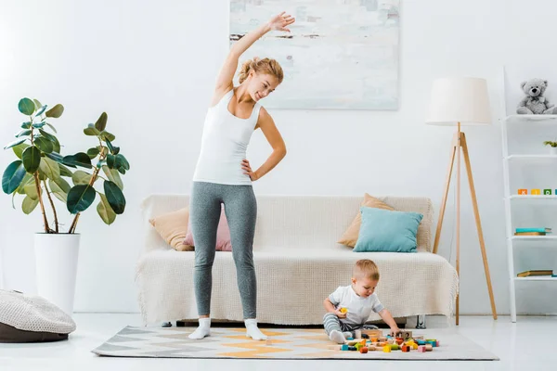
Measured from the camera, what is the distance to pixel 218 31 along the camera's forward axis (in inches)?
212

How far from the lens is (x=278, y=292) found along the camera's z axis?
4.50m

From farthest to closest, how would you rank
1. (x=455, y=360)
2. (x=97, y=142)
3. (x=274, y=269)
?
(x=97, y=142), (x=274, y=269), (x=455, y=360)

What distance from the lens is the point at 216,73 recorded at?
17.6ft

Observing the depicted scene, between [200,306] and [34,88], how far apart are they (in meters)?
2.23

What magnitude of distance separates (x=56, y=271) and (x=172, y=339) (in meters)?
1.15

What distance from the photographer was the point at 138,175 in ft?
17.6

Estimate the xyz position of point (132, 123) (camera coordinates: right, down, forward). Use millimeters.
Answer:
(-964, -407, 5363)

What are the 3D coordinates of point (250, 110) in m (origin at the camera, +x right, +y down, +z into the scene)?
(-0.14, -0.36, 3.96)

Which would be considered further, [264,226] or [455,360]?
[264,226]

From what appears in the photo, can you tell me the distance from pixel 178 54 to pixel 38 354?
98.5 inches

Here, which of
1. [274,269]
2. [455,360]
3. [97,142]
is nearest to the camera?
[455,360]

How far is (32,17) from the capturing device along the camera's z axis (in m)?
5.37

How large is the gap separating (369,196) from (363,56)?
37.2 inches

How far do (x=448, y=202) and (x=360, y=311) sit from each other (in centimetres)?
160

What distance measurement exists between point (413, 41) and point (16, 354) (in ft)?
10.7

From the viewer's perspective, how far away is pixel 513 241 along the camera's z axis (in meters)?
5.41

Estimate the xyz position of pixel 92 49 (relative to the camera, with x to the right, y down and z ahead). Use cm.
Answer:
(-123, -90, 537)

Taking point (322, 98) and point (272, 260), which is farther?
point (322, 98)

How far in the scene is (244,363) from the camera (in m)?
3.33

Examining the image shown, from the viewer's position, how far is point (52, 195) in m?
5.38

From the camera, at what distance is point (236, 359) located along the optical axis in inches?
134

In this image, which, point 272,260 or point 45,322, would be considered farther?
point 272,260
